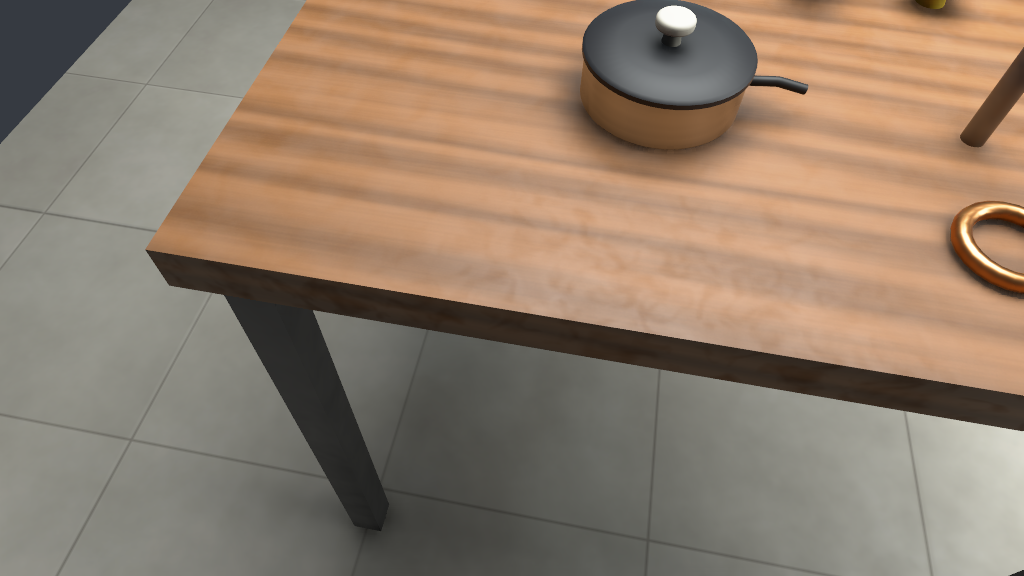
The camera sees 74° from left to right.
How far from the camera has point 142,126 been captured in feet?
6.036

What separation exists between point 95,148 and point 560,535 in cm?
154.0

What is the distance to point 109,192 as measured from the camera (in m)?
1.697

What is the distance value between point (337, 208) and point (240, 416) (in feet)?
3.020

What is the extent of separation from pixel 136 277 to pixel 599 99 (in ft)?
4.327

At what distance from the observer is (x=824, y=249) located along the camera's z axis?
56.8cm

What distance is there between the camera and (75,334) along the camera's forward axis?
4.777ft

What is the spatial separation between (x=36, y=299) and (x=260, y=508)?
2.457ft

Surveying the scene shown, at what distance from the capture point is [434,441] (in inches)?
52.35

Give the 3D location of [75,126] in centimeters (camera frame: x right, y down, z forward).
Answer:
(-117.8, -43.6, 183.5)

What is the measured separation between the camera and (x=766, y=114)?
667 millimetres

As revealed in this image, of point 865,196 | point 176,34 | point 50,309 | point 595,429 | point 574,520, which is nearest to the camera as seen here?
point 865,196

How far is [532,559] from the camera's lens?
1.204 meters

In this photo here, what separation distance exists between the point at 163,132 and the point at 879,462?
1.885 metres

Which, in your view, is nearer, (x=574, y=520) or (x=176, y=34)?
(x=574, y=520)

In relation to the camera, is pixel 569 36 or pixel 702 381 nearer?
pixel 569 36

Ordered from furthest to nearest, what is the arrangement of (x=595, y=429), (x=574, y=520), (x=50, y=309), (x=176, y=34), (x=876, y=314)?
(x=176, y=34), (x=50, y=309), (x=595, y=429), (x=574, y=520), (x=876, y=314)

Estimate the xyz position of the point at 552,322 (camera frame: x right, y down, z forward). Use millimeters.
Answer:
(32, 27, 529)

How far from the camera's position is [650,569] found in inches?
47.17

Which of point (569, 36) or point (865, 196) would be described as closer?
point (865, 196)

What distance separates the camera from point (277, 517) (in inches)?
48.77

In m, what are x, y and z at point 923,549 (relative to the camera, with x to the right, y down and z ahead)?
(0.742, 0.472, 1.227)

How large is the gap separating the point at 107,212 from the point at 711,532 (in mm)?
1547
